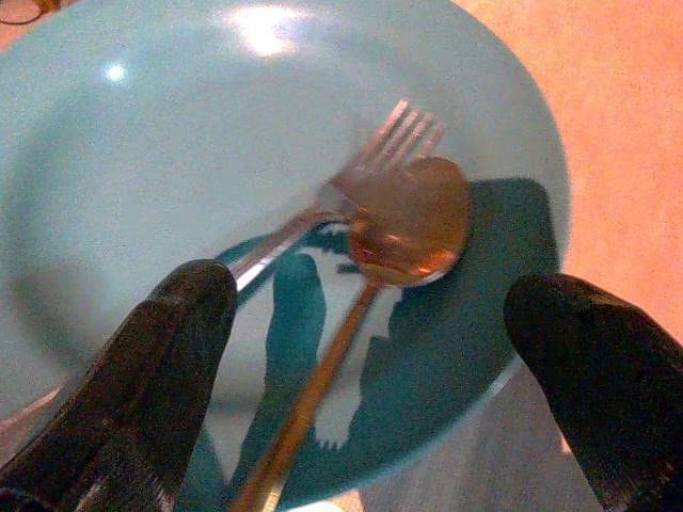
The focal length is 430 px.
The surface at (351, 351) and the surface at (84, 226): how much farther off is the second one in centimetres? A rough figure will do. Digits only. -> 3
Compute the depth of the surface at (594, 296) in camera coordinates. [centimetres] A rough figure will do. Digits only. -> 8
How far is the surface at (128, 406) from me, looking through this camera in centimetres? A rough figure will do. Digits only. -> 6
So how far is the surface at (84, 226) from the surface at (179, 250) in centimetres? A rough figure will do. Digits only. -> 4
What's nearer the camera in this picture, the surface at (179, 250) or the surface at (560, 290)? -> surface at (560, 290)
The surface at (351, 351) and the surface at (128, 406): distance in centimetres? A rough figure will do. Digits only. -> 7
